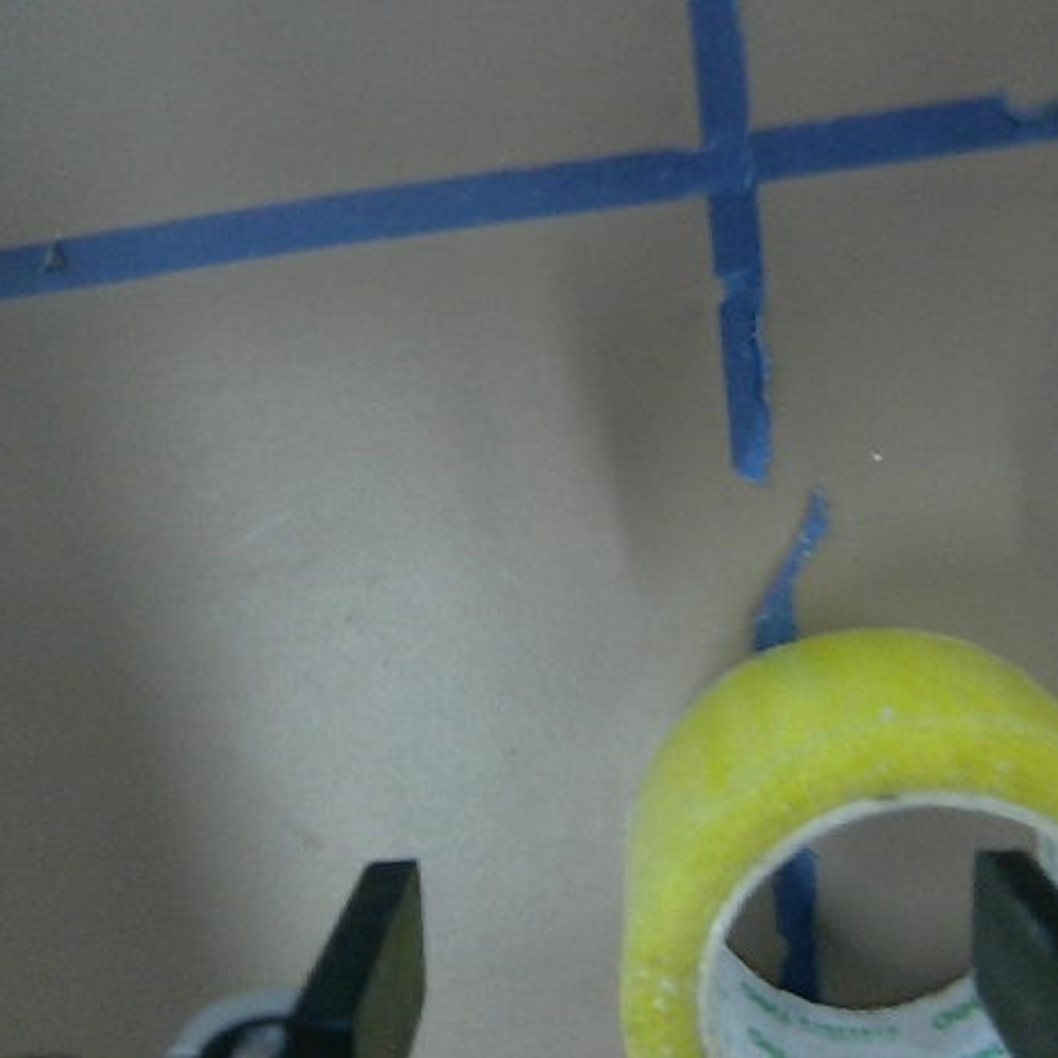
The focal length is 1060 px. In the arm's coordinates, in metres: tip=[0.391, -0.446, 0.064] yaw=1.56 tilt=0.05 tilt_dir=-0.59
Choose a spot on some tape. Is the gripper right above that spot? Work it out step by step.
Tape: at (833, 729)
Where the gripper would land: (684, 795)
Gap right in the picture ≈ 0.027 m
Gap up in the picture ≈ 0.015 m
Picture right, in the arm's axes = (cos(yaw), sin(yaw)) = (cos(1.56), sin(1.56)) = (0.011, 1.000)
Picture up, in the arm's axes = (-sin(yaw), cos(yaw)) = (-1.000, 0.011)
Move = gap right × picture right + gap up × picture up = 0.027 × (0.011, 1.000) + 0.015 × (-1.000, 0.011) = (-0.015, 0.027) m
New position = tip + move = (0.391, -0.446) + (-0.015, 0.027) = (0.376, -0.419) m
Length of the move = √((-0.015)² + 0.027²) = 0.031 m
Lined up (within 0.02 m)? 0.031 ≥ 0.02, so no
